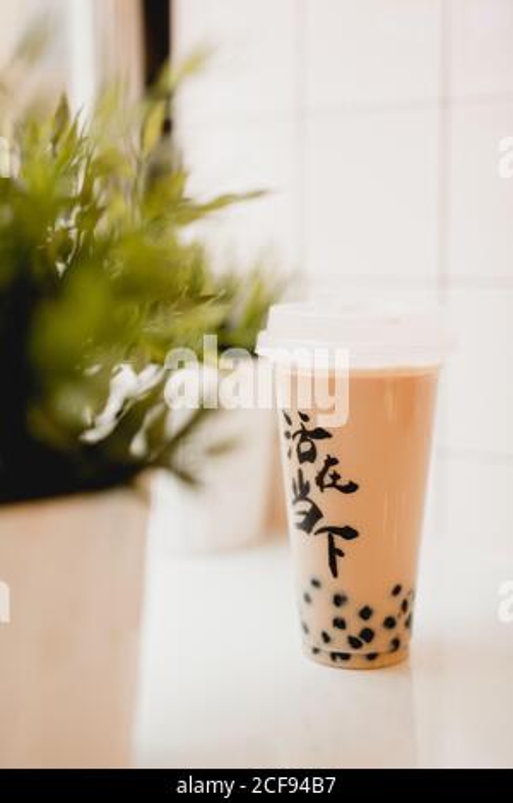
1. What would the beige drink at x=354, y=470 measure tip to tip? [inches] Answer in JSON.
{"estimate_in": 7.2}
2. The plastic lid at x=358, y=332 from the beige drink at x=354, y=470, distance? [inches] Answer in JSON.
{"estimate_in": 2.7}
3. Compute the real length of the plastic lid at x=358, y=332. [inches] Answer in JSON.
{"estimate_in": 3.7}
